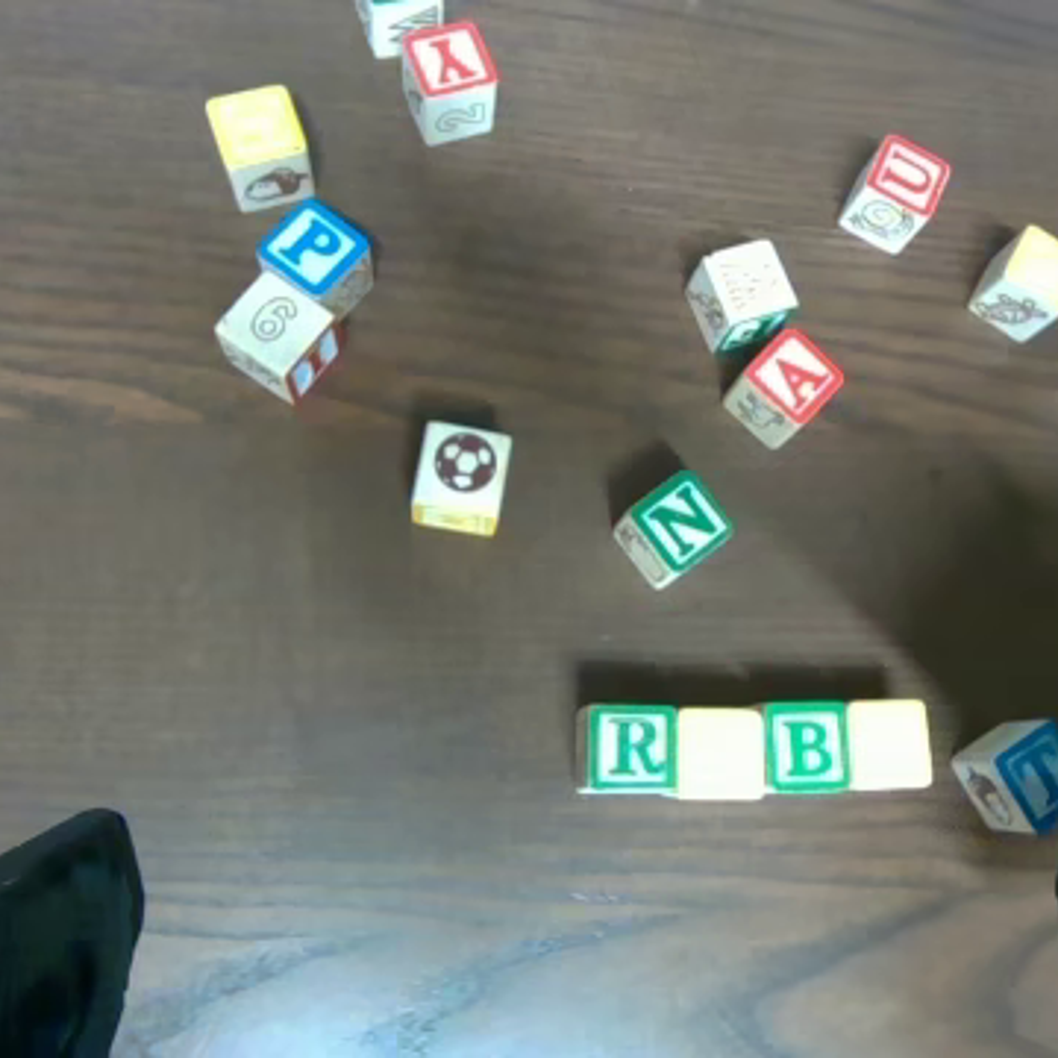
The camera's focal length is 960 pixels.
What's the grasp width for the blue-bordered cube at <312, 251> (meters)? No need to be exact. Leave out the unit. 0.04
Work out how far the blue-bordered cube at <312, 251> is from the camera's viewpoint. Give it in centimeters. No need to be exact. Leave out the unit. 34
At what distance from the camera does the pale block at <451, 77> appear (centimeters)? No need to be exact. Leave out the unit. 37
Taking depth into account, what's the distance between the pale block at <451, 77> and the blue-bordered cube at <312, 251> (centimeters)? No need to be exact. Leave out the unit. 9
